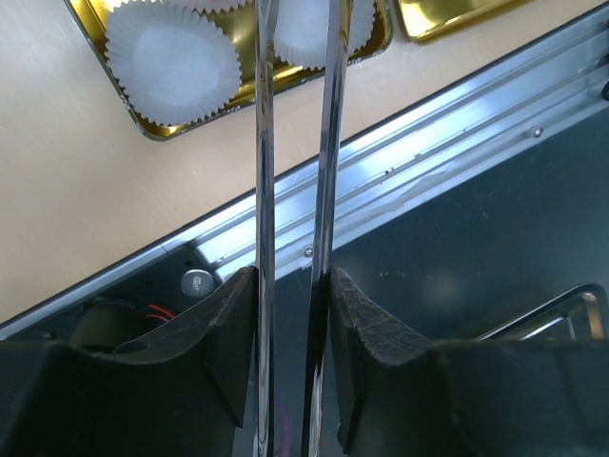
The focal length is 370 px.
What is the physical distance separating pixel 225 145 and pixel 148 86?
0.073 m

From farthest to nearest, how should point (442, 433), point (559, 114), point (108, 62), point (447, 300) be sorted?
point (447, 300) → point (559, 114) → point (108, 62) → point (442, 433)

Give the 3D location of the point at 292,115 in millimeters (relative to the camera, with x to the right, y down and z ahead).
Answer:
(-11, -94, 295)

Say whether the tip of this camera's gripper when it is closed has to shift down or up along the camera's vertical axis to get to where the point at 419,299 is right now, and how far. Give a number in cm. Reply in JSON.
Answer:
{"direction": "down", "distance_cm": 5.7}

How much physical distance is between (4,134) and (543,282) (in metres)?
0.544

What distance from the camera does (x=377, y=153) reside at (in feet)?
1.065

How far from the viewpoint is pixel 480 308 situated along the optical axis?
0.441 metres

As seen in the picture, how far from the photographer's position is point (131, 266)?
32.3 centimetres

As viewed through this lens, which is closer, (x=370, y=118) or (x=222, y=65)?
(x=222, y=65)

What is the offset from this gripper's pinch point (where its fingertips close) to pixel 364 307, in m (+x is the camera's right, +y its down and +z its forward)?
(0.021, 0.004, -0.050)

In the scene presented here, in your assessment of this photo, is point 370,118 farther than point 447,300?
No

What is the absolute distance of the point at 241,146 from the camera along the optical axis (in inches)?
11.70

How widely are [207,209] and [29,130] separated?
0.444 feet

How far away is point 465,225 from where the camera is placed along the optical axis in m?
0.379

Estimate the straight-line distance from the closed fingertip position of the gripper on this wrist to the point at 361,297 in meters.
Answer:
0.047

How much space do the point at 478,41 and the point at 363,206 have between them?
16.3cm

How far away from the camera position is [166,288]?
0.338 meters

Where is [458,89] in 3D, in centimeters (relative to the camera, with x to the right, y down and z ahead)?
(12.8, -12.2, 31.3)

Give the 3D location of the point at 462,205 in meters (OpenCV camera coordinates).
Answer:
(0.154, -0.028, 0.368)

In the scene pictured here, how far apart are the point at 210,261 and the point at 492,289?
319mm

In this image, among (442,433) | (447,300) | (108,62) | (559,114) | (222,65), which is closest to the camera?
(442,433)

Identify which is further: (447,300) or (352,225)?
(447,300)

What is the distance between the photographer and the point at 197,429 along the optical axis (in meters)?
0.074

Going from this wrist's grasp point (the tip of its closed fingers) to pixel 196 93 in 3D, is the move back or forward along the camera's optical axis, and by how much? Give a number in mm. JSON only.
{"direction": "forward", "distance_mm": 100}

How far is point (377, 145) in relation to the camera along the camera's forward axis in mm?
321

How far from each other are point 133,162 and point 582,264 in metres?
0.498

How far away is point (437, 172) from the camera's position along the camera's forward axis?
345mm
